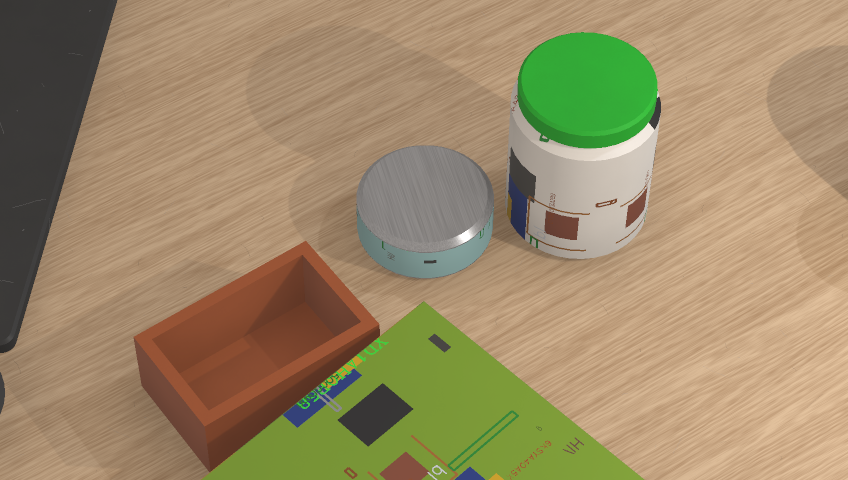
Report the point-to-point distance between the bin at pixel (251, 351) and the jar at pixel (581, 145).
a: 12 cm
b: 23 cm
b
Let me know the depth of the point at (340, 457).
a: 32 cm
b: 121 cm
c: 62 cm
b
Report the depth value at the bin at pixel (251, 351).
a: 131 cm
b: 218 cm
a
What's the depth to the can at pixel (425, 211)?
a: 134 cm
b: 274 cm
a
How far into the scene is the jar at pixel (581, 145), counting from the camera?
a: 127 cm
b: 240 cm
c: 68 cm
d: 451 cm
a
